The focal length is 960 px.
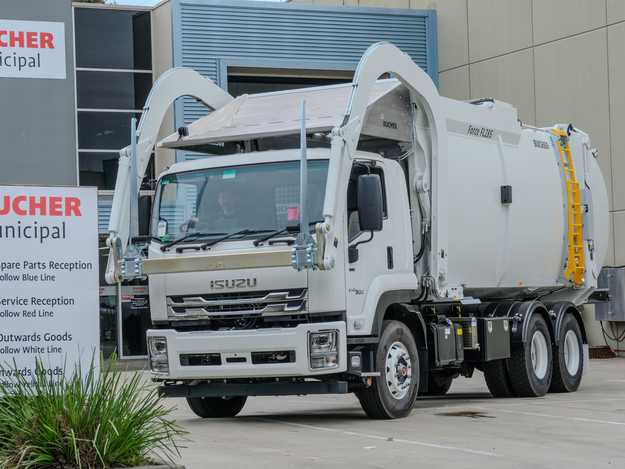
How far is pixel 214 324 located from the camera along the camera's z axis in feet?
33.1

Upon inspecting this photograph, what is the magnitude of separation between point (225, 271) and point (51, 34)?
11.2ft

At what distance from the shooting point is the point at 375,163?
1034 cm

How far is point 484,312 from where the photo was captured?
1327 cm

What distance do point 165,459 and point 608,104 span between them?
17.5 metres

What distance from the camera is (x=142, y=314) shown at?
23.5 meters

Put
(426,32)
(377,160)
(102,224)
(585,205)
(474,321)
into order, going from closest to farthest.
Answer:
(377,160)
(474,321)
(585,205)
(102,224)
(426,32)

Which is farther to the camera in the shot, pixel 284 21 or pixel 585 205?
pixel 284 21

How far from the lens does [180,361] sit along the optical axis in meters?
10.1

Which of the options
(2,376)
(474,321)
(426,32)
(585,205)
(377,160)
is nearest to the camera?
(2,376)

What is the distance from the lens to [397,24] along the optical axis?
26.0 metres

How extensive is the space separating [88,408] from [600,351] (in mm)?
17678

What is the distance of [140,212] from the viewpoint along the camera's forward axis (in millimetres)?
10596

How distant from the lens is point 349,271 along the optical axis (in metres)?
9.87

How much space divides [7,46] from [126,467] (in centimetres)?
571

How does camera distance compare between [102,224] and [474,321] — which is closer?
[474,321]

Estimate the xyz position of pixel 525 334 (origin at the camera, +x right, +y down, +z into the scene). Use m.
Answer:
(2.89, 1.35, 12.99)

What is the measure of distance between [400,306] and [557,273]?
4374 mm

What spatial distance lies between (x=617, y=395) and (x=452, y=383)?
4.17 m

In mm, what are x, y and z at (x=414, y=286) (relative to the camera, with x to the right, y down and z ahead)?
(1166, 596, 10958)

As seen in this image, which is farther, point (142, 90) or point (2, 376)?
point (142, 90)

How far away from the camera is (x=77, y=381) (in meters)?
6.79

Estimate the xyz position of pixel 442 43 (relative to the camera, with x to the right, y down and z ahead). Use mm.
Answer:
(3613, -5316, 26733)
